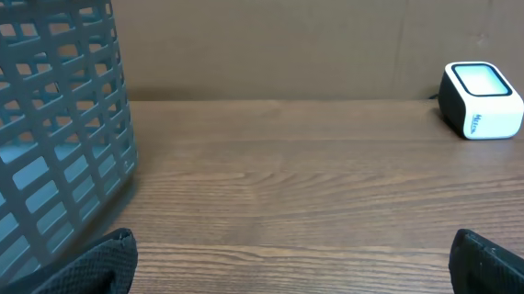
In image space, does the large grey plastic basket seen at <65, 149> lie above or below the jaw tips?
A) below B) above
B
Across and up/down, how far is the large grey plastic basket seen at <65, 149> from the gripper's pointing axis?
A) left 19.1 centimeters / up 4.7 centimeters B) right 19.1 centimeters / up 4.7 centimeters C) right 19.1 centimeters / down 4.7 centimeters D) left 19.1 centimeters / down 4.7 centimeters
D
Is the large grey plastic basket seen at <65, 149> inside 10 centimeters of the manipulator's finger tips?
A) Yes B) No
B
